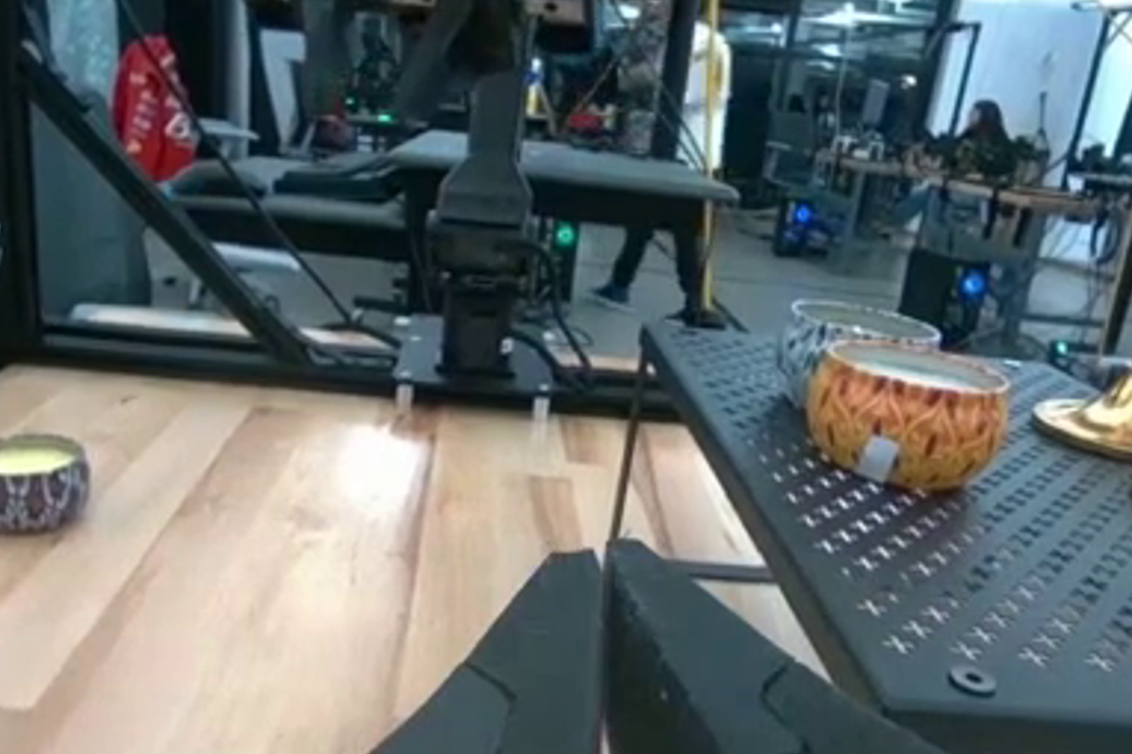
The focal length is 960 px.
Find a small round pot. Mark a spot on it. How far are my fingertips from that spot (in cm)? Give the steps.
Where the fingertips would meet: at (613, 579), depth ≈ 10.9 cm
Small round pot: at (908, 406), depth ≈ 29.2 cm
Ahead = object depth - fingertip depth = 29.2 - 10.9 = 18.3 cm
Right of the fingertips ≈ 10.8 cm
Down from the fingertips ≈ -2.1 cm
Straight-line distance = √(ahead² + right² + down²) = √(18.3² + 10.8² + (-2.1)²) = 21.4 cm
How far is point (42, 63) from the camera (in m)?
0.676
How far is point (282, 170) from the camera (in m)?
1.371
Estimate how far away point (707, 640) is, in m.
0.079
